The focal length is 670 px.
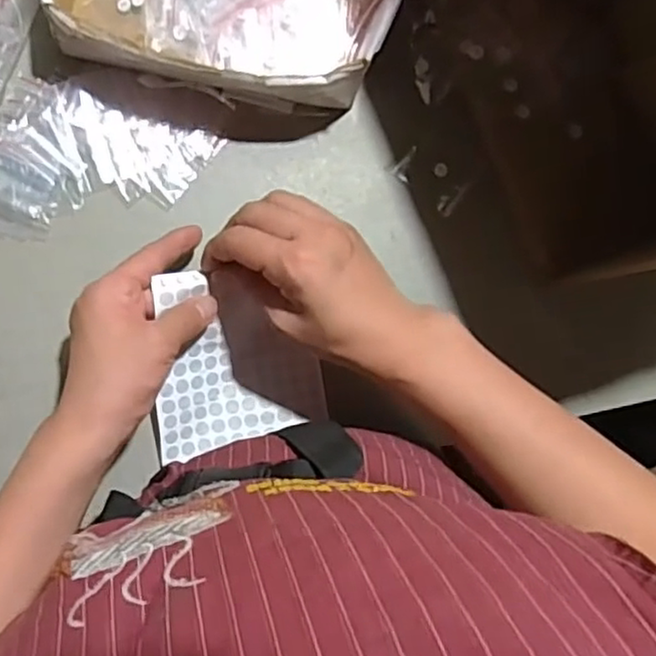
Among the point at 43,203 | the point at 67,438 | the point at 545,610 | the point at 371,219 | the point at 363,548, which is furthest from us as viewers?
the point at 371,219

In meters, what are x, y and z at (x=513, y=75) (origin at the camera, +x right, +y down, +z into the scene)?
(0.130, -0.185, 0.522)

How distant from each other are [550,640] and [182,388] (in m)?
0.306

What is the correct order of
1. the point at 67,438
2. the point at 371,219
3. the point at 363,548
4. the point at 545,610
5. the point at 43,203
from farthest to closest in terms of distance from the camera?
the point at 371,219 → the point at 43,203 → the point at 67,438 → the point at 363,548 → the point at 545,610

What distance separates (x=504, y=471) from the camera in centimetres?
40.5

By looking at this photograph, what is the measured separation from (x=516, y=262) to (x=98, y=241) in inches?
11.92

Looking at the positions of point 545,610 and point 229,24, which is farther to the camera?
point 229,24

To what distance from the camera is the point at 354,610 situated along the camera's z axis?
0.693 ft

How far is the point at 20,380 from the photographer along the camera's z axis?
0.448 m

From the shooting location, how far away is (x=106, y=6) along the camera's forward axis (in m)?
0.473

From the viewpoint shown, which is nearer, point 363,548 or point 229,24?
point 363,548

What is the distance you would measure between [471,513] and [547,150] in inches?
13.37

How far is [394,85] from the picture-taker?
52.0 centimetres

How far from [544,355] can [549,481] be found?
140 mm

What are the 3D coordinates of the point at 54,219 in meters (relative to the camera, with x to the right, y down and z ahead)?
(-0.198, -0.079, 0.457)

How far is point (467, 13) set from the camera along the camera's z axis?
0.520 metres

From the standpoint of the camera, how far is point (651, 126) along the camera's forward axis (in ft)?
1.761

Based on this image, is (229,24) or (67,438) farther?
(229,24)

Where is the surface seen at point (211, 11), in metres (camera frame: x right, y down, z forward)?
(-0.086, -0.230, 0.476)

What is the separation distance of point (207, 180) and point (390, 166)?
5.46 inches

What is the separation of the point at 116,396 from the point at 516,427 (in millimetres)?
229

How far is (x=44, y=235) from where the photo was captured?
0.456 meters

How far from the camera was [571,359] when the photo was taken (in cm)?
52.9
